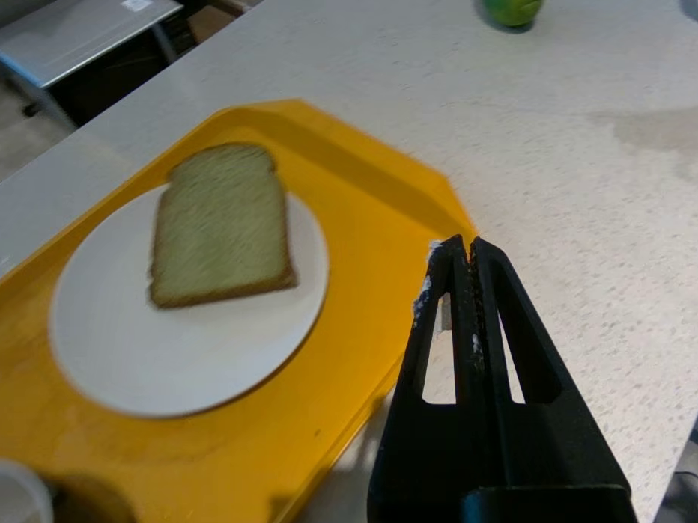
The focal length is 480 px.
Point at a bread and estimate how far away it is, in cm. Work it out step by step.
Location: (221, 222)
Endpoints: (155, 231), (288, 215)
Size in the image = sqrt((288 - 155)**2 + (231 - 215)**2) = 134 px
Actual size ~ 10.7 cm
Depth = focal length * actual size / size in the image = 480 * 10.7 / 134 = 38.3 cm
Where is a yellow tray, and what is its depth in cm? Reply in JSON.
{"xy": [362, 187], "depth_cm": 43.2}
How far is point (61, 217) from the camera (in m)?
0.43
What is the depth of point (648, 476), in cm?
30.7
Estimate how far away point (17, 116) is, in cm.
177.0
